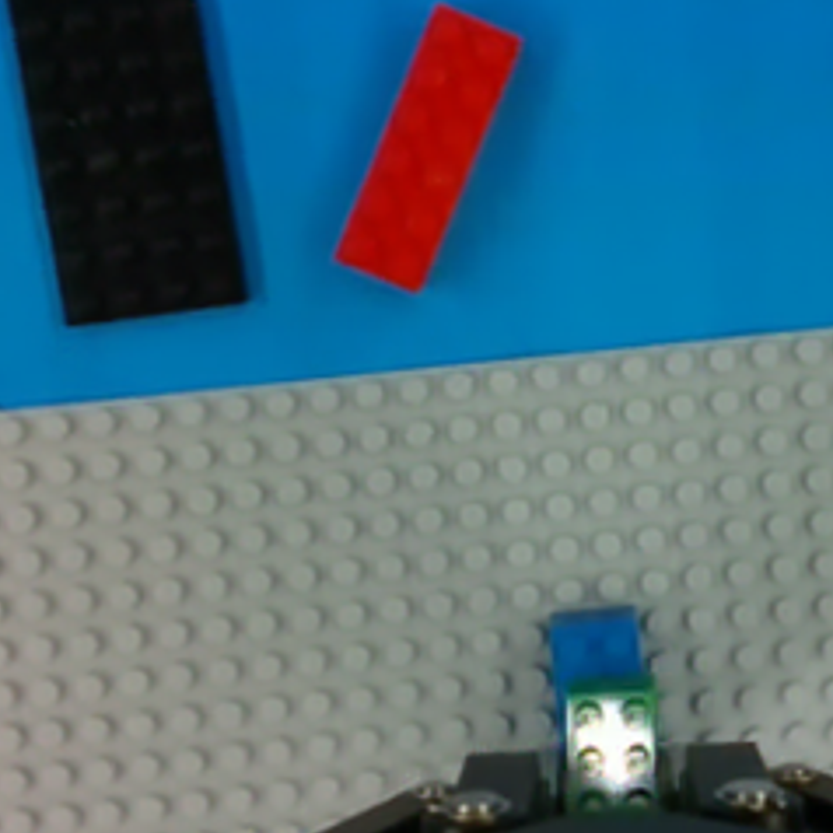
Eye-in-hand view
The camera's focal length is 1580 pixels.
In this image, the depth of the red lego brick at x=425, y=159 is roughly 27.1 cm.
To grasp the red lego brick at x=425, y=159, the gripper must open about 1.6 cm.
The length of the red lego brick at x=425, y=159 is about 4.7 cm.
